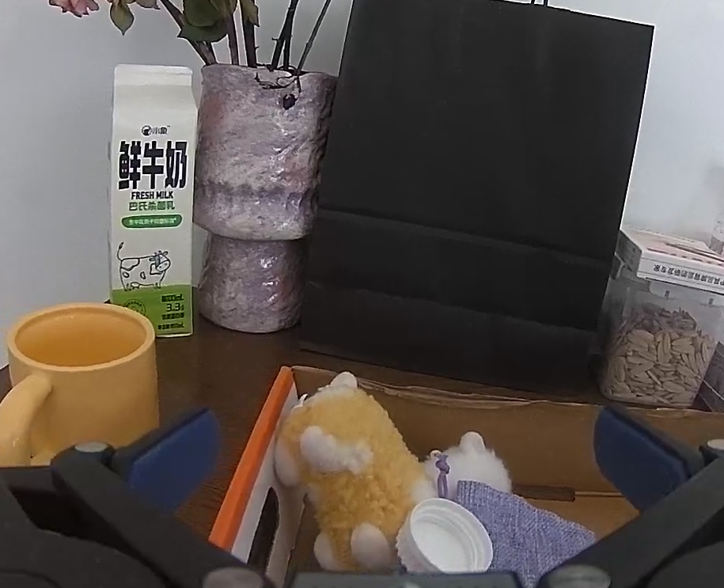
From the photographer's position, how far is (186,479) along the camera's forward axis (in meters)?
0.12

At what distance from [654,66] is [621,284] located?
0.23 metres

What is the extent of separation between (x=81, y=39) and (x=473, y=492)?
0.65 metres

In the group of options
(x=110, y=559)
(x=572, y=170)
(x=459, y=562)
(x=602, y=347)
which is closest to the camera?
(x=110, y=559)

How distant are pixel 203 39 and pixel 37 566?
1.590 feet

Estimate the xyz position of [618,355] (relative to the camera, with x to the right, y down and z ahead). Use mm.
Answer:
(225, 56, 486)

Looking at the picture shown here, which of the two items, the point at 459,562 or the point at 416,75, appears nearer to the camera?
the point at 459,562

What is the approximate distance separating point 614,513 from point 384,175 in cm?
31.7

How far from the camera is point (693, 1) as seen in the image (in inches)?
18.73

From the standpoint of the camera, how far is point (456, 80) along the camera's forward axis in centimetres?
45.5

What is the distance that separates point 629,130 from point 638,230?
13.3 centimetres

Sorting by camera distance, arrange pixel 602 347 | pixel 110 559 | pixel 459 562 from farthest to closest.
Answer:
pixel 602 347
pixel 459 562
pixel 110 559

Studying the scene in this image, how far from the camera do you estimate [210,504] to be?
322 mm

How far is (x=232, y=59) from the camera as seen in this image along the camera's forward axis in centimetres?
46.3

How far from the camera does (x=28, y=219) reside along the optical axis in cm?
69.2

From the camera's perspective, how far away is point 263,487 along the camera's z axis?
0.26m

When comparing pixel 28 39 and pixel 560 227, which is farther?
pixel 28 39

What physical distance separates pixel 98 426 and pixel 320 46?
409 mm

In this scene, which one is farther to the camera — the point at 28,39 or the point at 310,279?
the point at 28,39

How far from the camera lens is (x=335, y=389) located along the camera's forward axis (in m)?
0.29

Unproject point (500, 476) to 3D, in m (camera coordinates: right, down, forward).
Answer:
(0.075, 0.102, 0.311)

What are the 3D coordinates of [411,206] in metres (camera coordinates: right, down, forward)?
(0.041, -0.072, 0.488)

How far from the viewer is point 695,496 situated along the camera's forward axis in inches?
2.86
